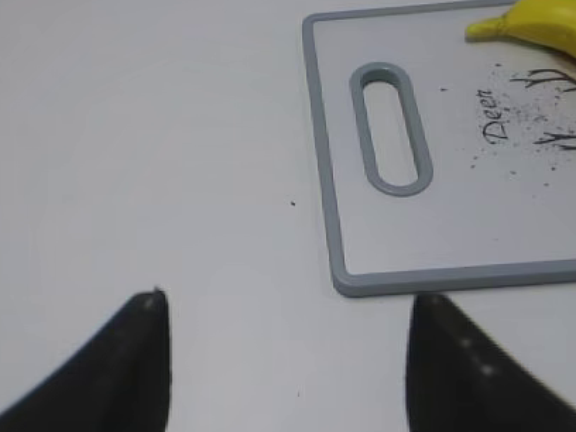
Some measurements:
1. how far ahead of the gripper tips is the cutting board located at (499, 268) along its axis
22.9 cm
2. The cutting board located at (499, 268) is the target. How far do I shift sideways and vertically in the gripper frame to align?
right 11.6 cm, down 11.2 cm
